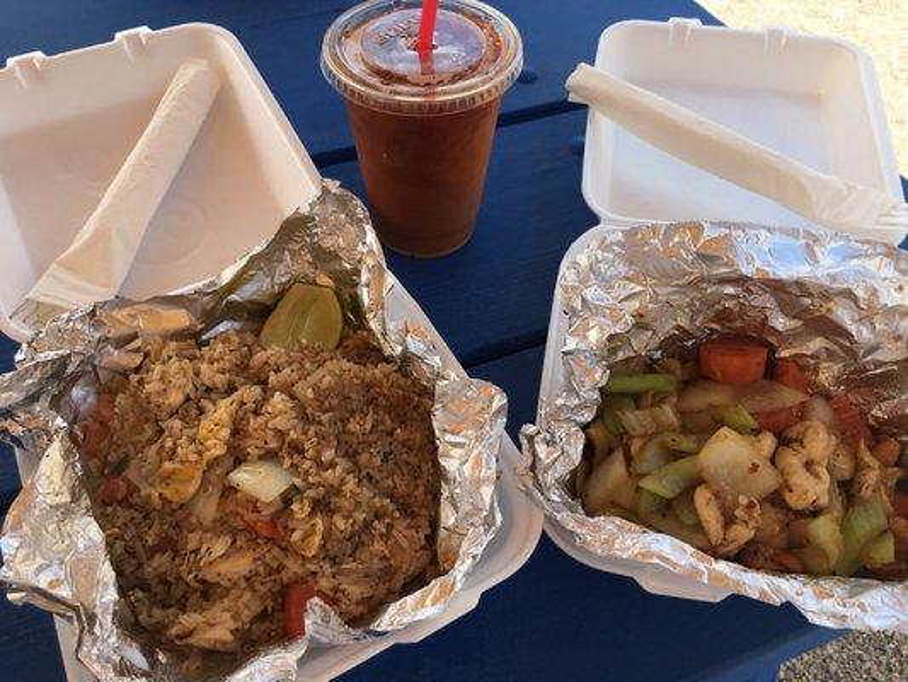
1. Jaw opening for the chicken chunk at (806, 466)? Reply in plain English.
The real width of the chicken chunk at (806, 466) is roughly 1.0 inches.
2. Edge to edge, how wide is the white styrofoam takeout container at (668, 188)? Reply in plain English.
To fit around the white styrofoam takeout container at (668, 188), the fingers should spread 8.4 inches.
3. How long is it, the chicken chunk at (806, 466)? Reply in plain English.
The longest side of the chicken chunk at (806, 466) is approximately 1.7 inches.
